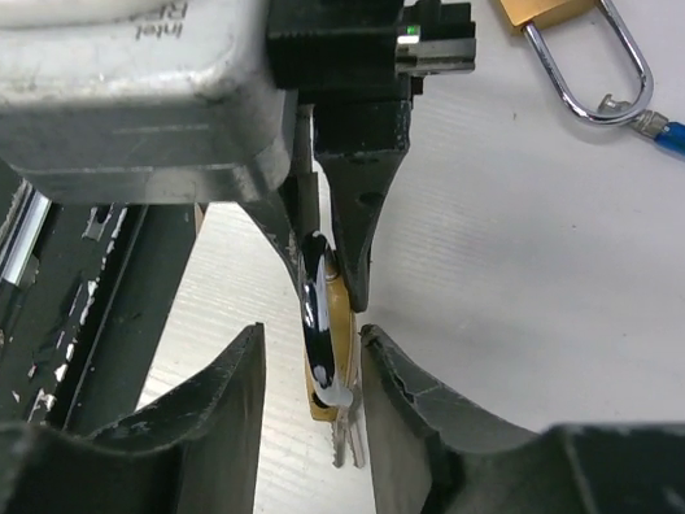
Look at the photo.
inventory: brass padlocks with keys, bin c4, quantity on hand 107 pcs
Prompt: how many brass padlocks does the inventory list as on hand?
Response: the inventory lists 107 pcs on hand.

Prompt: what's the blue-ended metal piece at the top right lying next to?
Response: a padlock's shackle

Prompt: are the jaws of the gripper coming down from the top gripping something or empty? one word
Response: gripping

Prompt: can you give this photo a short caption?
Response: a robot gripper holds a brass padlock with keys in it above a white table.

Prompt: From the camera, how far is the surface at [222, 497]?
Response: about 2.7 inches

